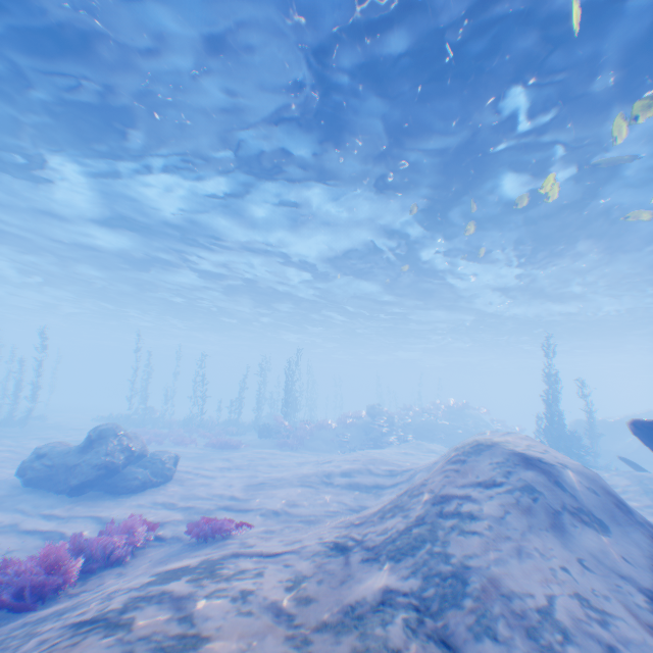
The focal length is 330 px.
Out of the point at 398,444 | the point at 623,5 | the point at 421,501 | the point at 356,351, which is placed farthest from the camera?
the point at 356,351

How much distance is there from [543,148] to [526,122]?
4.92 feet

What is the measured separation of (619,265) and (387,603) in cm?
2396

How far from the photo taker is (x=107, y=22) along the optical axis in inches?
324

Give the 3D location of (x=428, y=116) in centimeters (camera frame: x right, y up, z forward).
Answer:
(319, 659, 1026)

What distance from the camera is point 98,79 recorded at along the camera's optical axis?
979 centimetres

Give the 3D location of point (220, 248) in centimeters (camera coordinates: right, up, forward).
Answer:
(-679, 502, 2098)

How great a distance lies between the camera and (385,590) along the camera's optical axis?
12.3 feet

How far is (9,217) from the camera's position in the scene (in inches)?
745

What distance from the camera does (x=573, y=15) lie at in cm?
561

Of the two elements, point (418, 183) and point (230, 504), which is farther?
point (418, 183)

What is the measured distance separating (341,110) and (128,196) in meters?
11.6

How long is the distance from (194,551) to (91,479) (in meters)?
7.04

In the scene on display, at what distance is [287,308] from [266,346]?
3113 centimetres

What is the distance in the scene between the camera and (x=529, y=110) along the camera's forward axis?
9.80 m

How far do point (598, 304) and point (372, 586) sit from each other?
31.4 m

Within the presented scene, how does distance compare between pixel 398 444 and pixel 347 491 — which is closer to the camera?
pixel 347 491

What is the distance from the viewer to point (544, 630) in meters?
3.07

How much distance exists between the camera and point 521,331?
121ft

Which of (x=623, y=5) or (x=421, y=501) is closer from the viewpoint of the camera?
(x=421, y=501)

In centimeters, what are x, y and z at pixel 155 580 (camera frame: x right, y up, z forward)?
(-241, -358, 461)

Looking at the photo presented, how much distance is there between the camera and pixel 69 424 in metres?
27.8

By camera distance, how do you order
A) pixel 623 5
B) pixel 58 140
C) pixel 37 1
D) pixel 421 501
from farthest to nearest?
pixel 58 140
pixel 37 1
pixel 623 5
pixel 421 501
